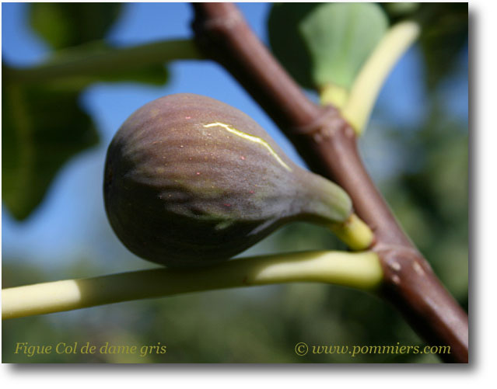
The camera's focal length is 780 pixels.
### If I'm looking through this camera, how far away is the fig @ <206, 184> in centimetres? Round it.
17

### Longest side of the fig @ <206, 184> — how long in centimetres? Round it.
5

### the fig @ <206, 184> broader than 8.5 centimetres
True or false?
false

